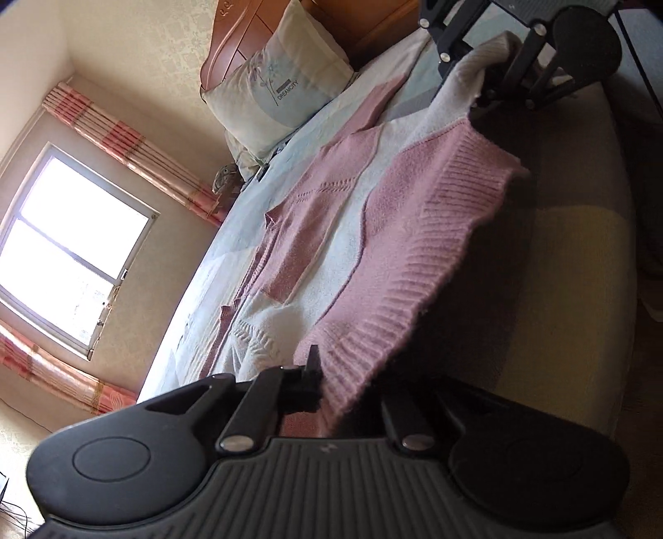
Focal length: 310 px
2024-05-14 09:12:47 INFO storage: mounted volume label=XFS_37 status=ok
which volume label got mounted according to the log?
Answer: XFS_37
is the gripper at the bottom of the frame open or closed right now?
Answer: It's closed, pinching some knit fabric.
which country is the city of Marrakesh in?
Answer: Morocco
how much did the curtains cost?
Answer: Can't tell from the photo
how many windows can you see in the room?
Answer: One window
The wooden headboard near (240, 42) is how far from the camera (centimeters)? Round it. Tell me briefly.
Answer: It's about 100 centimeters away.
